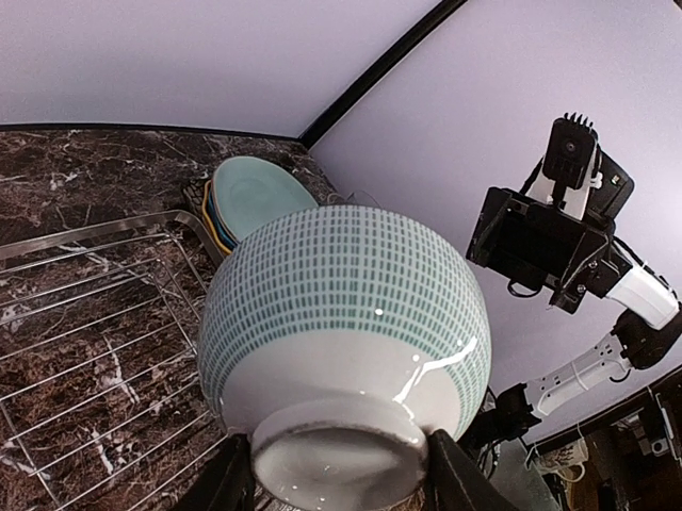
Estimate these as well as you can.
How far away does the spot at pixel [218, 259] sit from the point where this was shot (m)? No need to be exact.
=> 0.45
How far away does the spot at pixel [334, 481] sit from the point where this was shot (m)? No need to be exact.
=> 0.09
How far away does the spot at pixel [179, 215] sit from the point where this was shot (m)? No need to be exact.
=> 0.45
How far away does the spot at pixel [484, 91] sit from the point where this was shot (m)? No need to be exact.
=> 0.70
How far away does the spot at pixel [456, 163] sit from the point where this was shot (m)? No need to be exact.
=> 0.77
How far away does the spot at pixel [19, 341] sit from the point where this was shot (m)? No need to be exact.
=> 0.23
